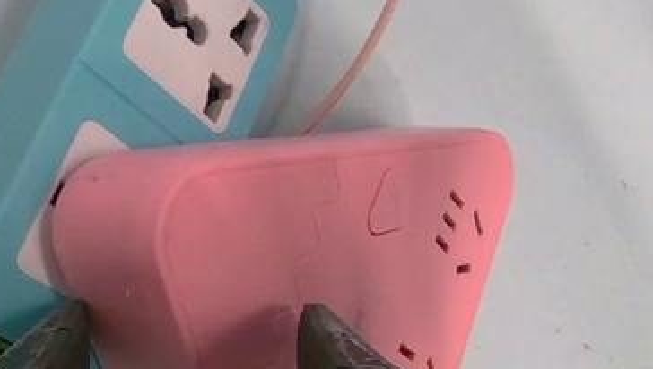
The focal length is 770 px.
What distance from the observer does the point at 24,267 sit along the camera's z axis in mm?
135

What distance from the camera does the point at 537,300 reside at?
0.27 meters

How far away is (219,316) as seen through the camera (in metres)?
0.13

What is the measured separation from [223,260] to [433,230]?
71mm

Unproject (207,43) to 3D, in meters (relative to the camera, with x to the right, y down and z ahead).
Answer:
(-0.027, -0.031, 0.168)

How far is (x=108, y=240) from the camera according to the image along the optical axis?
0.13 meters

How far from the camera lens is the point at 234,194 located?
0.14m

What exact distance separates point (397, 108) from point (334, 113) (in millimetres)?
24

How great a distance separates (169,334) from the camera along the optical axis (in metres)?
0.13

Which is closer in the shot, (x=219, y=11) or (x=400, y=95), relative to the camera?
(x=219, y=11)

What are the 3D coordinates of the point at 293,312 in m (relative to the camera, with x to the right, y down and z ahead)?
(-0.007, 0.025, 0.149)

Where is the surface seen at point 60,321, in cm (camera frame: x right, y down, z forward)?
(-4.5, 2.3, 12.4)

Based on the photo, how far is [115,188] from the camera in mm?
132

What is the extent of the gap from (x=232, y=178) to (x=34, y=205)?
37 mm

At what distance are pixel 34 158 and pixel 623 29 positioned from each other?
24.4 cm

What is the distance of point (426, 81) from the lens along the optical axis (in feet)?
0.84

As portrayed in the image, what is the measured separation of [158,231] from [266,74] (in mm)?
71

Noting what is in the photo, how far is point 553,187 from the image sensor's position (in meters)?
0.28

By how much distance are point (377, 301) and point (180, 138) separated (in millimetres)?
56

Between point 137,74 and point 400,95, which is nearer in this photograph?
point 137,74
